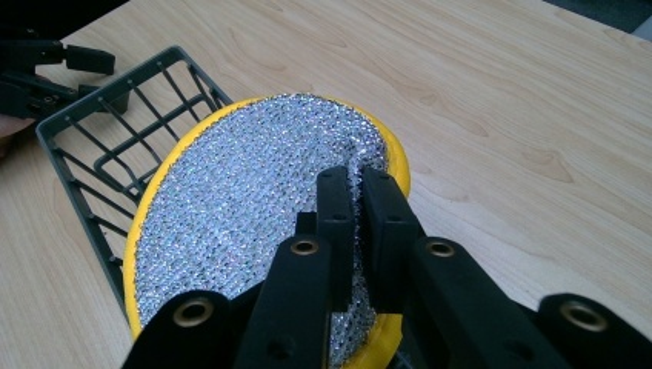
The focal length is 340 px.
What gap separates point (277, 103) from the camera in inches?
4.85

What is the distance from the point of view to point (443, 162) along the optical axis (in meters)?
0.259

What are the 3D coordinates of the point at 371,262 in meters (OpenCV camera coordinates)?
(0.011, 0.019, 0.082)

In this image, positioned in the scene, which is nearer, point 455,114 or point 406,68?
point 455,114

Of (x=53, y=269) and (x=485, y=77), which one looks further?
(x=485, y=77)

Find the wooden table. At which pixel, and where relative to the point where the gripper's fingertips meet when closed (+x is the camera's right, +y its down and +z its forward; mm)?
(498, 116), offset (134, -63, 162)

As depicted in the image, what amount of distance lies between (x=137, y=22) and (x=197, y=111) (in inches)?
7.20

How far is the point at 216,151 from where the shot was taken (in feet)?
0.387

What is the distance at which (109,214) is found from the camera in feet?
0.882

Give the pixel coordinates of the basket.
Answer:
[116, 131]

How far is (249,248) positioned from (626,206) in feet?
0.858

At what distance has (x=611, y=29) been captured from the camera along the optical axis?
0.306 meters

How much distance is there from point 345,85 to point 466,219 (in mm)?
160

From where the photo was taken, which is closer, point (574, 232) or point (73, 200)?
point (73, 200)

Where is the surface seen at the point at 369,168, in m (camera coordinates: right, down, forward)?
(0.014, -0.005, 0.103)

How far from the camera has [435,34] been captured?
0.330 m

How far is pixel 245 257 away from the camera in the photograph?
0.097 metres

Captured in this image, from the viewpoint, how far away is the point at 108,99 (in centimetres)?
20.0

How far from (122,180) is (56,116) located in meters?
0.109
